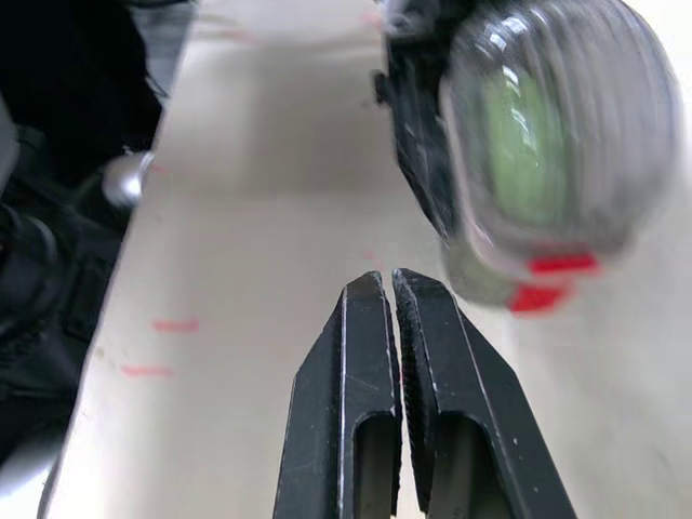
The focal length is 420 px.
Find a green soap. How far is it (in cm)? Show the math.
Pixel: (527, 156)
Opposite edges: (520, 70), (531, 224)
Span in pixels = √((531 - 520)² + (224 - 70)²) = 154 px
Actual span ≈ 3.5 cm
Depth = focal length · actual span / span in pixels = 420 · 3.5 / 154 = 9.5 cm
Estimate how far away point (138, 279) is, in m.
0.199
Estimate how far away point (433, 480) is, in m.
0.064
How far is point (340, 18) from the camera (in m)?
0.274
